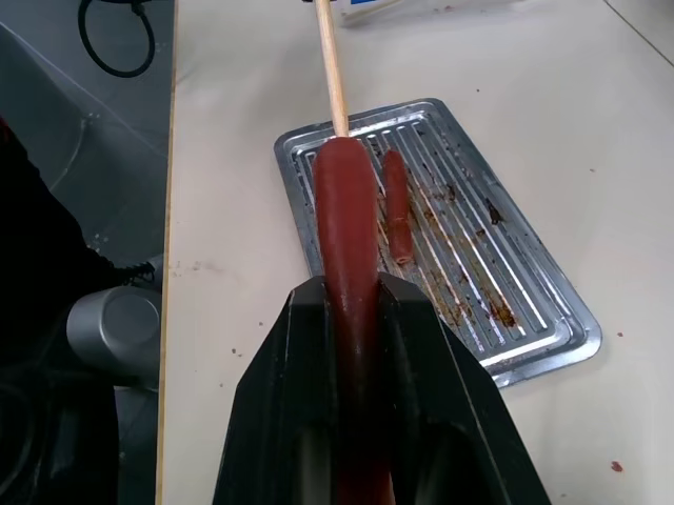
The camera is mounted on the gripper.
**From where this photo was taken, how far away is pixel (x=240, y=419)?
A: 0.22 metres
B: 0.14 metres
C: 0.06 metres
D: 0.09 metres**
C

**Looking at this photo, what's the depth of pixel (x=471, y=164)?
A: 0.28 metres
B: 0.87 metres
C: 0.16 metres
D: 0.49 metres**
A

**In three-dimensional space, how far apart are pixel (x=169, y=170) and pixel (x=425, y=202)?
A: 0.20 metres
B: 0.41 metres**
A

**Nearer to camera: pixel (x=601, y=456), or pixel (x=314, y=355)?
A: pixel (x=601, y=456)
B: pixel (x=314, y=355)**
B

**Please report the distance between the lens and pixel (x=123, y=308).
A: 1.83 metres
B: 0.41 metres
C: 0.86 metres**
B

**nearer the camera? pixel (x=169, y=170) or pixel (x=425, y=202)
A: pixel (x=425, y=202)
B: pixel (x=169, y=170)**
A

**Next, the distance between pixel (x=240, y=419) and pixel (x=601, y=456).
A: 0.10 metres
B: 0.20 metres
C: 0.42 metres
D: 0.87 metres**
B

